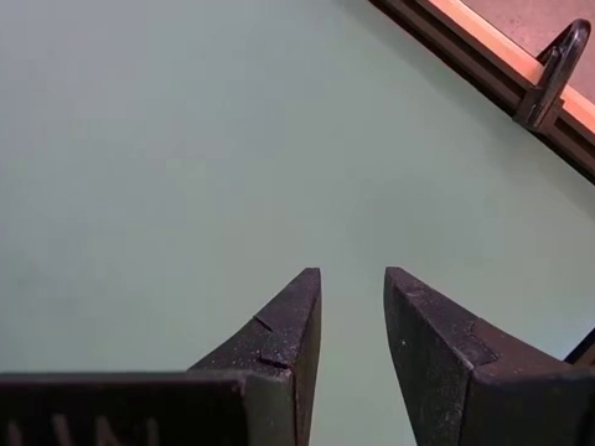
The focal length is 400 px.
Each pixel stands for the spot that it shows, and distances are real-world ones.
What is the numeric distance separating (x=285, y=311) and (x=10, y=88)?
415 millimetres

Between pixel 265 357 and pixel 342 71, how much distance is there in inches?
11.38

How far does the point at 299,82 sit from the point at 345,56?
4.1cm

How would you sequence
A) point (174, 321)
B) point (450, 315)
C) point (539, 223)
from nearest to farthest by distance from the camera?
point (450, 315) < point (539, 223) < point (174, 321)

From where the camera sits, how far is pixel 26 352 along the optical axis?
13.99 inches

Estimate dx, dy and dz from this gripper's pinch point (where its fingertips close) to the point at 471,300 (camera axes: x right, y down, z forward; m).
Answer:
(0.107, 0.037, 0.172)

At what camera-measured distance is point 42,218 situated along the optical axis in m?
0.360

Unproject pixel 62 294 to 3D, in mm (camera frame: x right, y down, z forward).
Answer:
(-197, 60, 352)

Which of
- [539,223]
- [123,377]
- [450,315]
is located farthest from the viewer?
[539,223]

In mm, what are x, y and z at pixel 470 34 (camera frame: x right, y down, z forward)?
(125, -137, 283)

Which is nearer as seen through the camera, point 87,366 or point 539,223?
point 539,223

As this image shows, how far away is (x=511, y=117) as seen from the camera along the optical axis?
28.4 centimetres

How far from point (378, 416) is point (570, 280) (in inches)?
6.57

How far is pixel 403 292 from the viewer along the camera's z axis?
0.293 feet

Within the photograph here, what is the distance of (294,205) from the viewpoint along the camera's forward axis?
1.028 ft

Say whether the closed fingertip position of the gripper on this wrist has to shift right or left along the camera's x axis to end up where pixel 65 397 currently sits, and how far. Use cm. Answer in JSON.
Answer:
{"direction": "left", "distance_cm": 3.8}

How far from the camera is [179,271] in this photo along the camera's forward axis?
330mm

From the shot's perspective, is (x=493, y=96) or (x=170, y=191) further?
(x=170, y=191)

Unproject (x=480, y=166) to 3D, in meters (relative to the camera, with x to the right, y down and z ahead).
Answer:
(0.133, -0.041, 0.286)

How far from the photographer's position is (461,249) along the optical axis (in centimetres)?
28.5

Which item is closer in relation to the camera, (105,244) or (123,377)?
(123,377)

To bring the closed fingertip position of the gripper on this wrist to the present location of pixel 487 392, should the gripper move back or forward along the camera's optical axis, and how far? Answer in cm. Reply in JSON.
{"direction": "back", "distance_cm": 5.3}

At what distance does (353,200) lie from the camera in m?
0.304

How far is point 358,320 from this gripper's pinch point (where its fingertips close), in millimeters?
198

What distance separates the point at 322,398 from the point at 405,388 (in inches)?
8.78

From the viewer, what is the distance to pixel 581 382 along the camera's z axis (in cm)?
3.7

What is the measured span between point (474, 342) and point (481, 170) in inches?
9.89
